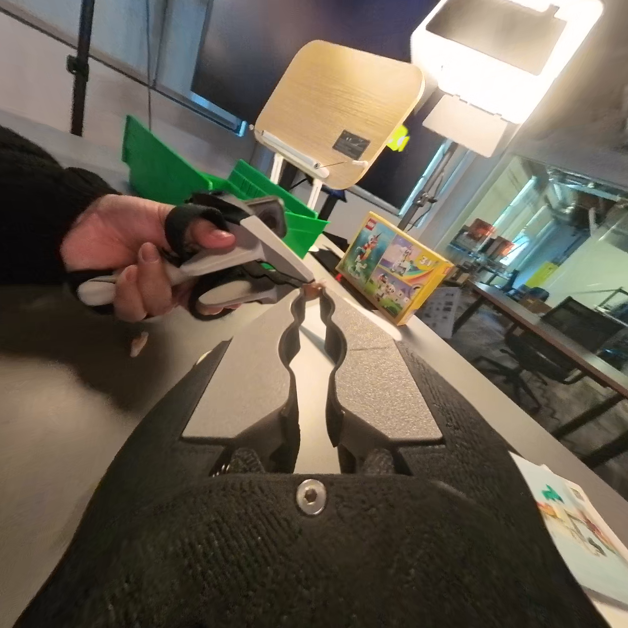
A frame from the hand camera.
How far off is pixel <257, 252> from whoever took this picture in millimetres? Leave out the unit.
159

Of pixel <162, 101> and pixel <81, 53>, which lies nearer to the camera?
pixel <81, 53>

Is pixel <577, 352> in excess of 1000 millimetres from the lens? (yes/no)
yes

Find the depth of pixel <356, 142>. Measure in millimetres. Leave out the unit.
487

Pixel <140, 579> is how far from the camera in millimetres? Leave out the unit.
41

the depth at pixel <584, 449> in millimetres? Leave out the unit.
2345

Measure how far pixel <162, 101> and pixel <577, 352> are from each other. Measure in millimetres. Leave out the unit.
3598

